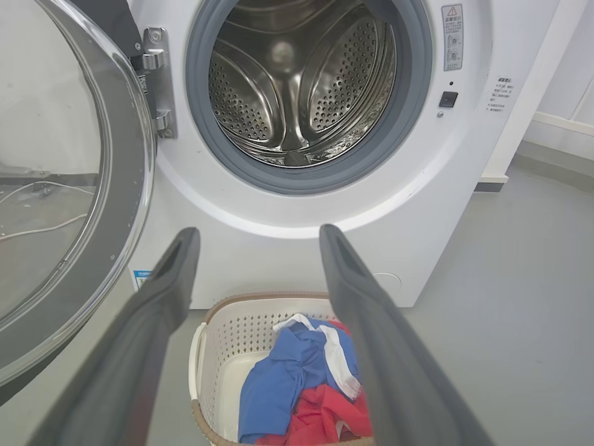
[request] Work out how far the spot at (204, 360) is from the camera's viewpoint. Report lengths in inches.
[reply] 17.6 in
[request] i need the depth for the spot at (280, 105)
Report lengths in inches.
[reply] 31.2 in
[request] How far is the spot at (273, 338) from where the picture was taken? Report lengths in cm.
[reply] 58.7 cm
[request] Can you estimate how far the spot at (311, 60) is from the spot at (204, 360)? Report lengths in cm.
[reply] 70.3 cm
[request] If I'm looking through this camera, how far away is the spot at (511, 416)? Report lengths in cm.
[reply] 57.6 cm
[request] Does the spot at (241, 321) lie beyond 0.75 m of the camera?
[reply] no
